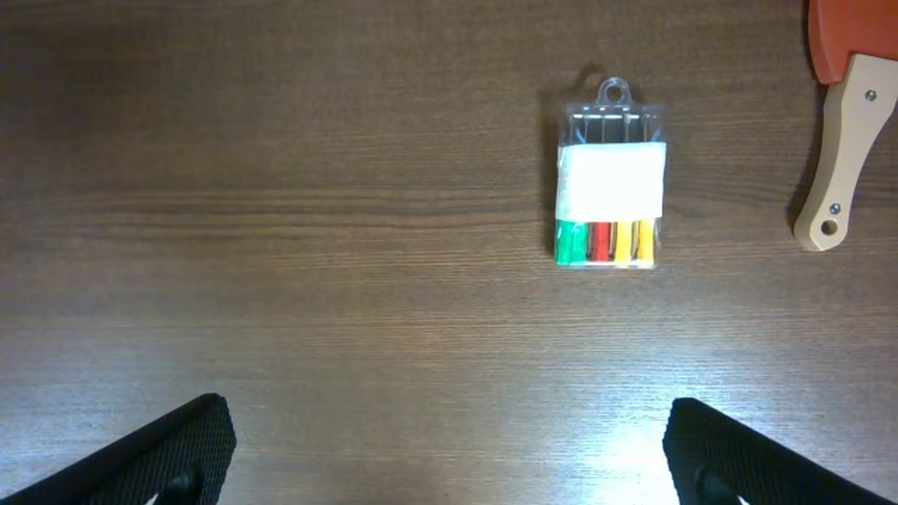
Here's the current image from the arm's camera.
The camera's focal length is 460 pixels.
What is the wooden handle at <859, 107>'s position relative to the fingertips, in the tool frame? No need to be exact. Reply in plain English.
Answer: To get to the wooden handle at <859, 107>: 11 inches to the right, 1 inch up and 10 inches forward.
